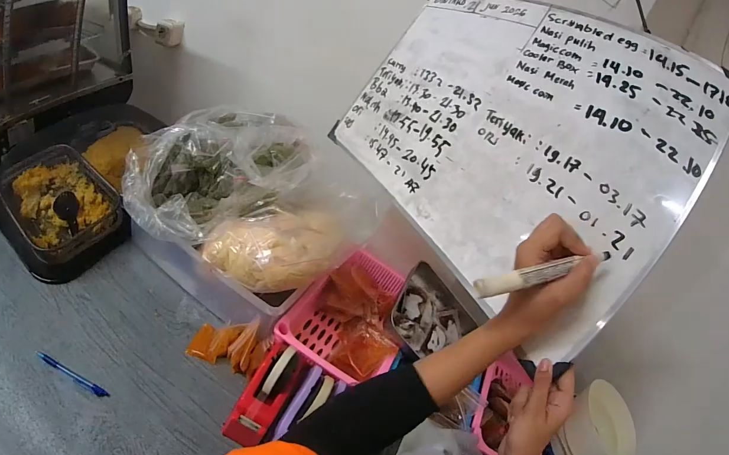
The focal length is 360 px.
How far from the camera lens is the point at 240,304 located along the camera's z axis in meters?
0.591

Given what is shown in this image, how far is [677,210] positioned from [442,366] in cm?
26.7

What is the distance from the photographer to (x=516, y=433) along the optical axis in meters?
0.263

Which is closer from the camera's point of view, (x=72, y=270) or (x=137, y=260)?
(x=72, y=270)

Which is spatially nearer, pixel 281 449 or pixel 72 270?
pixel 281 449

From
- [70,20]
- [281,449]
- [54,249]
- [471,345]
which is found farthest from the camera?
[70,20]

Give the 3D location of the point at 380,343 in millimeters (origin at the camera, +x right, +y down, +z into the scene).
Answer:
(31, 207, 628)

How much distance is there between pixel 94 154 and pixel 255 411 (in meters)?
0.635

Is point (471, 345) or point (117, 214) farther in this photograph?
point (117, 214)

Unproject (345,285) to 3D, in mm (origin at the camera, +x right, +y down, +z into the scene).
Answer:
(-36, 111, 689)

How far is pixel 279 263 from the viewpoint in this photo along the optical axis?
0.491 meters

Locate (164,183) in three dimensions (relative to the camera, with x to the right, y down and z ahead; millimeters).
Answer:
(-336, -79, 546)

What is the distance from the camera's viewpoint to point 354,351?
1.993ft

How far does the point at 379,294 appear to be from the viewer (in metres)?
0.747

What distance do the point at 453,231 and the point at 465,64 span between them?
0.892ft

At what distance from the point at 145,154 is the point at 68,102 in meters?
0.472

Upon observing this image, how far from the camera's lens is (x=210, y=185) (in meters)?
0.575

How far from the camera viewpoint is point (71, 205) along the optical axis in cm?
53.6

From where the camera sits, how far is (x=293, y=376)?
486mm

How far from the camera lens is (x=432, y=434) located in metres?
0.493

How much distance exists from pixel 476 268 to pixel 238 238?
1.067 ft

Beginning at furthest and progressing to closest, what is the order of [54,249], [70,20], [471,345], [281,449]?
[70,20]
[54,249]
[471,345]
[281,449]

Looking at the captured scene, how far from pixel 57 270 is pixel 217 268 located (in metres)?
0.332
